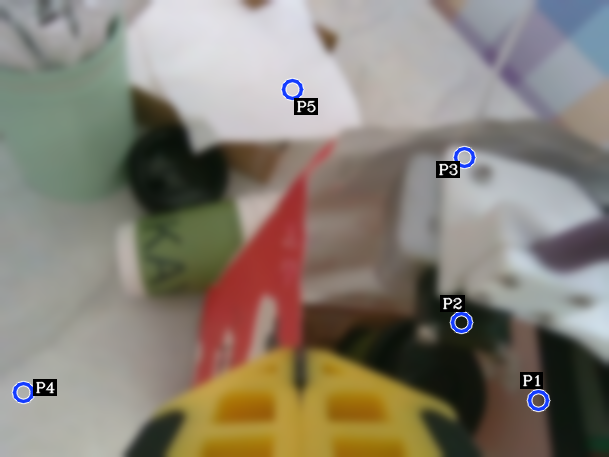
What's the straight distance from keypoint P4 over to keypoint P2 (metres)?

0.318

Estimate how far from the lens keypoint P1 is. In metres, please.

0.224

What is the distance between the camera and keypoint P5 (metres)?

0.407

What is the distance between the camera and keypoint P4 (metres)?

0.276

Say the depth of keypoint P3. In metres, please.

0.118

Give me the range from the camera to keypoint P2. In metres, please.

0.110

